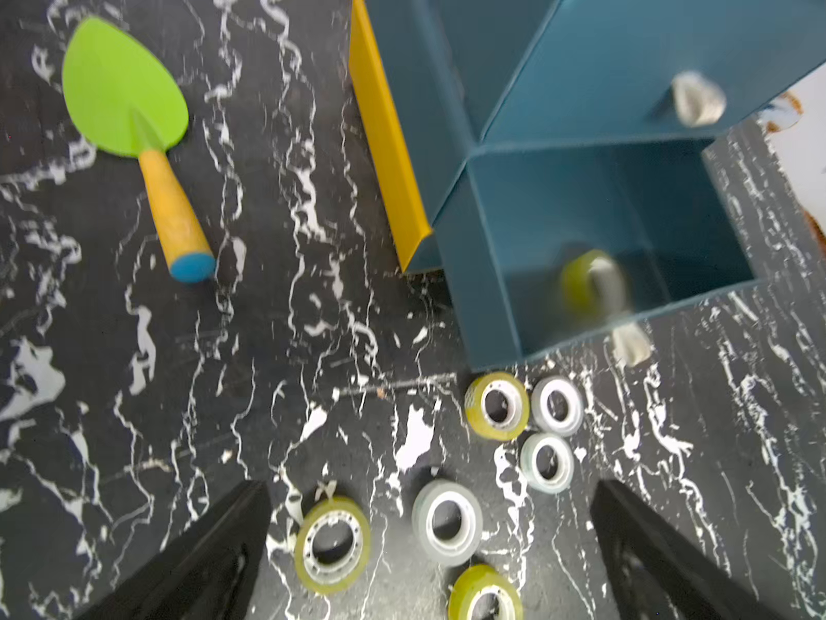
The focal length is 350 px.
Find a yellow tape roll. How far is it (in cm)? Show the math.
Position in the image: (481, 582)
Edge pixels: (452, 592), (517, 592)
Apparent size = 517 - 452 = 65 px
Real size ~ 4.4 cm
Depth = focal length * real size / apparent size = 350 * 4.4 / 65 = 23.7 cm
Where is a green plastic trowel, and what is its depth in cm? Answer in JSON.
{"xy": [126, 104], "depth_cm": 25.9}
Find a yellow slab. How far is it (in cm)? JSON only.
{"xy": [384, 136], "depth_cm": 25.7}
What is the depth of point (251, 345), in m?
0.244
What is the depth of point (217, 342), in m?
0.238
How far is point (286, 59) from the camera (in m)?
0.319
